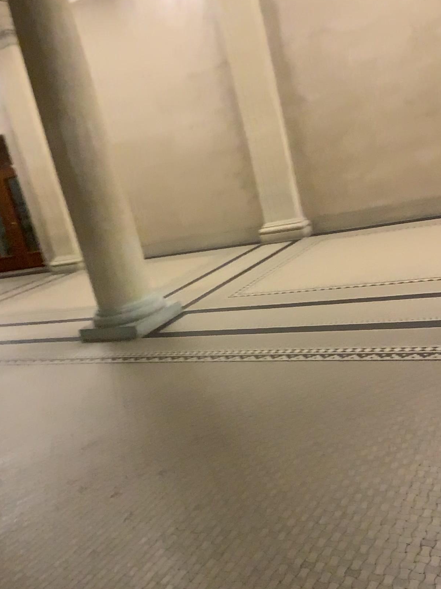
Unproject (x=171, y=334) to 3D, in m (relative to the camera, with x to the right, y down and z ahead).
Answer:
(-0.41, 0.34, 4.94)

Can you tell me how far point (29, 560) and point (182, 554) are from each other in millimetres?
666

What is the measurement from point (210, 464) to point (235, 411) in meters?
0.53

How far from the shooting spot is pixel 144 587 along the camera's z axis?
2.05 metres

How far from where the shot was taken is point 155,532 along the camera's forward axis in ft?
7.71

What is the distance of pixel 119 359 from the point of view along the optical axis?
4668 mm

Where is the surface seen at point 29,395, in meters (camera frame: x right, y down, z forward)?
(-1.42, 0.75, 4.36)

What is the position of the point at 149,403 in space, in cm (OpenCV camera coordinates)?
(-44, 68, 366)

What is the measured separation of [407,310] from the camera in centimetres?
417

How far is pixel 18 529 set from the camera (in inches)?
103

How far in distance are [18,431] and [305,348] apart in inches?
76.5

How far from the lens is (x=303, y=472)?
252 centimetres

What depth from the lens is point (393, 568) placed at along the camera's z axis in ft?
6.12

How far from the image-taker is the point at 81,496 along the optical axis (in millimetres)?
2755

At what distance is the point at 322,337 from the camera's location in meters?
4.09

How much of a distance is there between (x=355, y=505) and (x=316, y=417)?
782mm
